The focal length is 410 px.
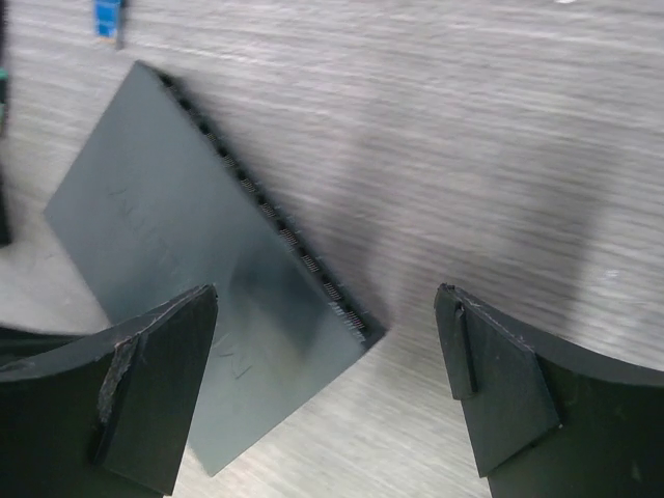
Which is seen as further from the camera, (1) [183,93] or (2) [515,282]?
(1) [183,93]

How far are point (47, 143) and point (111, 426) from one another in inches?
9.10

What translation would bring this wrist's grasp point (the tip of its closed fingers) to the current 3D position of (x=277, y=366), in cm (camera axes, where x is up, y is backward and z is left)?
(-2.8, -0.7, 1.9)

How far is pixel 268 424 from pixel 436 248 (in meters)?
0.096

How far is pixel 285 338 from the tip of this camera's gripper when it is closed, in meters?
0.023

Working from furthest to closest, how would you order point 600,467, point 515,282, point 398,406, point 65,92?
point 65,92, point 398,406, point 515,282, point 600,467

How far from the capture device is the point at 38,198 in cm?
25.1

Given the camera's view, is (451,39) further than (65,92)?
No

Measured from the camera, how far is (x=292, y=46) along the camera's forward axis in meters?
0.172

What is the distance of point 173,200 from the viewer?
6.80 inches

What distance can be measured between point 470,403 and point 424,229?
6.5 centimetres

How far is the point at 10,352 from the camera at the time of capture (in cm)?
17.0

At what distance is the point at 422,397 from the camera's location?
0.160 metres

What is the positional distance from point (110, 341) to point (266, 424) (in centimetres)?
9.0

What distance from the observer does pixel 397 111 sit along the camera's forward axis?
156 mm

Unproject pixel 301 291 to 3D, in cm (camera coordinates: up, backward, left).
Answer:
(-1.6, -15.0, 1.2)

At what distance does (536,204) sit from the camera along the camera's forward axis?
0.454ft

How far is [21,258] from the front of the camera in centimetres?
26.3

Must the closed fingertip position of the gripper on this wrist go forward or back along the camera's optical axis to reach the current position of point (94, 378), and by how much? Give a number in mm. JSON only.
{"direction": "back", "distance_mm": 75}

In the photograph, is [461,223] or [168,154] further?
[168,154]

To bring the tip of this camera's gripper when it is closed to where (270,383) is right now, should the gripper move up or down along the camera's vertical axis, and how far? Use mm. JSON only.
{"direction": "down", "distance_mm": 35}

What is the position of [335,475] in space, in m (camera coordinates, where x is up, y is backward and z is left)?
(-0.100, -0.178, -0.001)

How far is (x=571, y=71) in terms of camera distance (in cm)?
13.1

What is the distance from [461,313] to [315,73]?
0.113m

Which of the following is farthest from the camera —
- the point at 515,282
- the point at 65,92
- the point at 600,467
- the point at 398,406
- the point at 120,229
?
the point at 65,92

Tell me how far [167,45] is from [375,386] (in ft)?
0.622

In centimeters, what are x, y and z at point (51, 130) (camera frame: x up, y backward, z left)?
(7.1, -24.1, 16.9)
